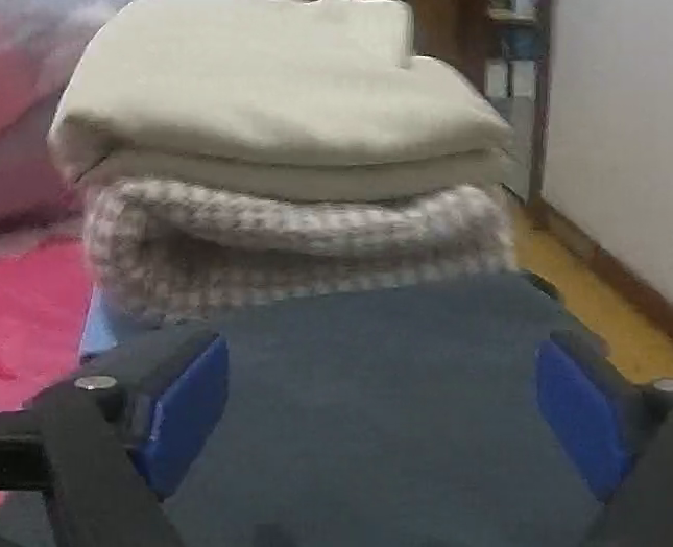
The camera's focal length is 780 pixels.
Quick one: depth of point (596, 291)? In mm, please. Reply in plain English.
About 1689 millimeters from the camera.
What's the range from the camera to point (115, 126)? In mm, please. Reply in plain English.
Approximately 357 millimeters.
Find the real distance, not the image one, between point (331, 478) and point (352, 274). In mm, please. Reply in plain English.
Roughly 195 millimeters in a straight line.
Point (176, 429) — depth? In mm, please. Reply in plain English.
Its depth is about 99 millimeters.
How far are point (115, 126) and point (470, 124) from each other? In mm, please. Reply in plain English.
Roughly 176 millimeters.
Please tell me the depth of point (352, 274) as seen from the camera. In mm, please. Reply in plain English.
The camera is 391 millimeters from point (352, 274).
Identify the one closer to the camera: point (331, 478) or point (470, 124). Reply in plain English.
Looks like point (331, 478).
